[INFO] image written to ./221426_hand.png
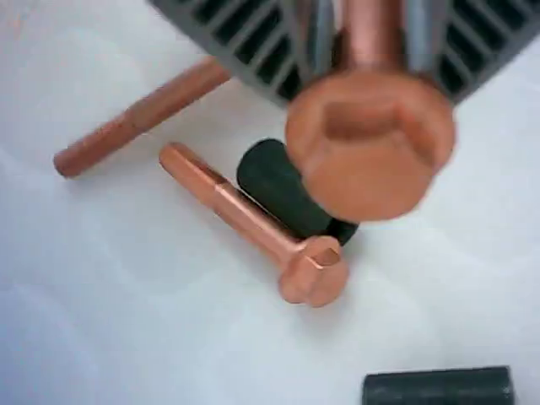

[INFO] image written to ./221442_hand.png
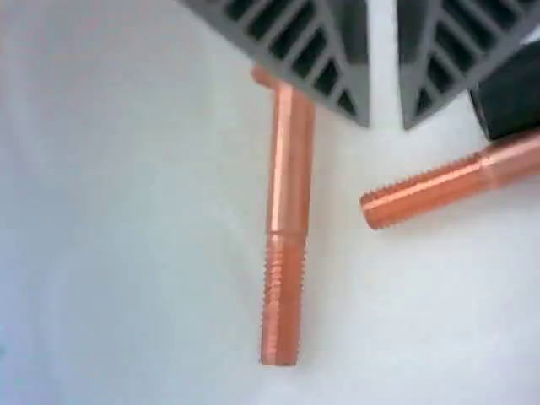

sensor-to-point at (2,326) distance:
19.3 centimetres
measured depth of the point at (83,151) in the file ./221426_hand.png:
20.3 centimetres
